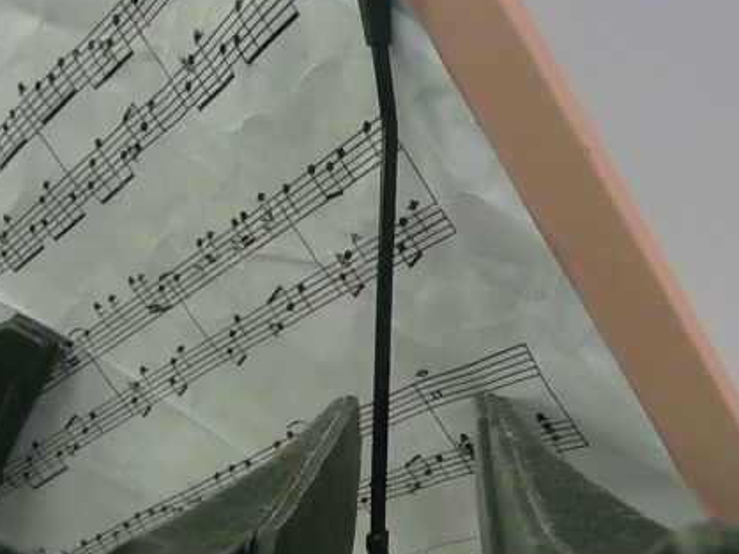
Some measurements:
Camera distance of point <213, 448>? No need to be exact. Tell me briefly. 7 inches.
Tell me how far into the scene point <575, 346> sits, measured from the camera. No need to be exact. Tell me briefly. Somewhere near 5 inches.
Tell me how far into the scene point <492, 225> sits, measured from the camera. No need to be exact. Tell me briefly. Point <492, 225> sits about 5 inches away.
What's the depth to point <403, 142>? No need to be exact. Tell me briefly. Its depth is about 6 inches.
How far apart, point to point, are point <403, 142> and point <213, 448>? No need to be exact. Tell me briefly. Approximately 4 inches.
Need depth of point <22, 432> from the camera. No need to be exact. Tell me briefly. The camera is 8 inches from point <22, 432>.
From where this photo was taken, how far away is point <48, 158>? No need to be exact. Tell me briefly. Roughly 7 inches.
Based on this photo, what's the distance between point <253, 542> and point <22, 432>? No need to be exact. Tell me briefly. Close to 6 inches.
